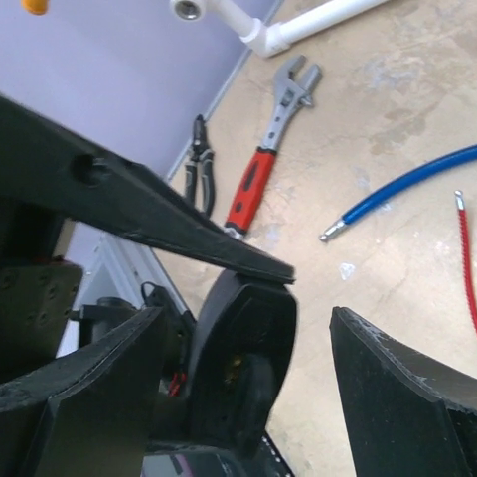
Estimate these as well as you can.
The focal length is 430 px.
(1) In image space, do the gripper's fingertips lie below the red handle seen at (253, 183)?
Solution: yes
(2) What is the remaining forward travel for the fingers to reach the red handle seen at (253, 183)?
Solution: roughly 328 millimetres
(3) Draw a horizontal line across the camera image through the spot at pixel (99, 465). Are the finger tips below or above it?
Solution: above
